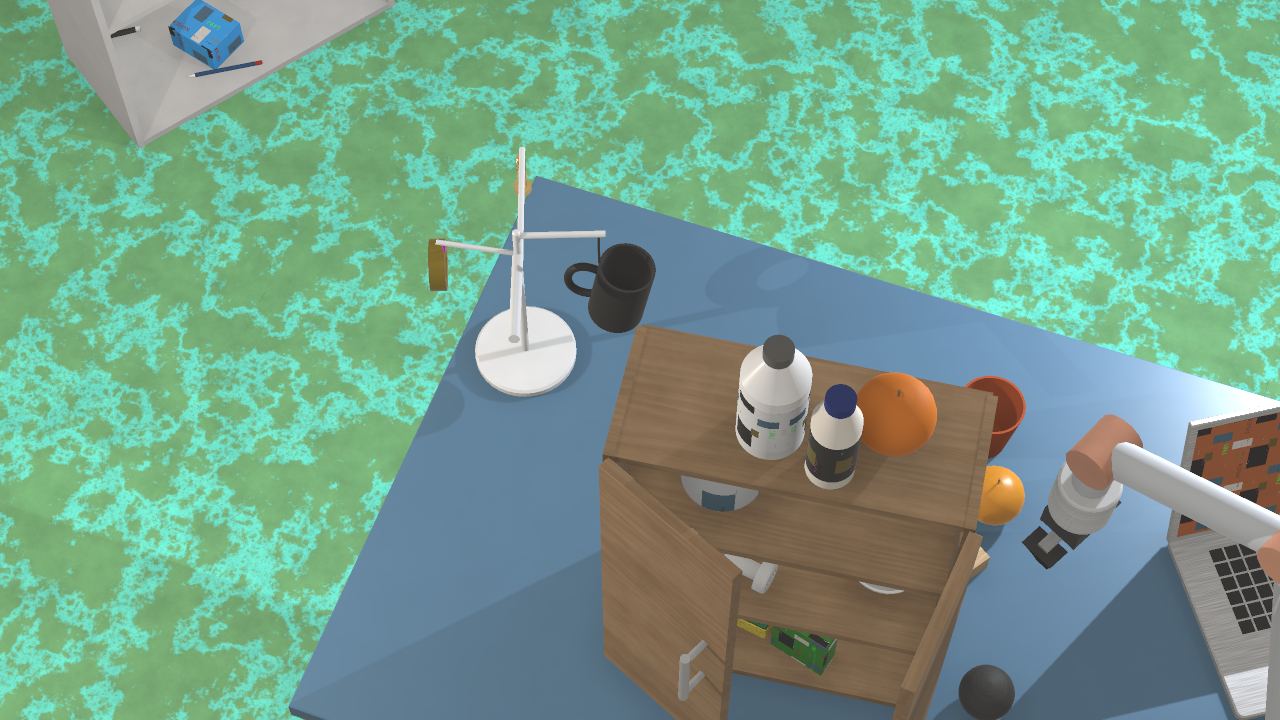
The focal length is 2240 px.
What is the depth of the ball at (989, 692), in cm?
252.0
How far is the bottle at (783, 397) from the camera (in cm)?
211.2
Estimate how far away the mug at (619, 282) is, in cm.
271.0
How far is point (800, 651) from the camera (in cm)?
258.4
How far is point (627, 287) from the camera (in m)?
2.742
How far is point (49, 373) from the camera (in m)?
3.581
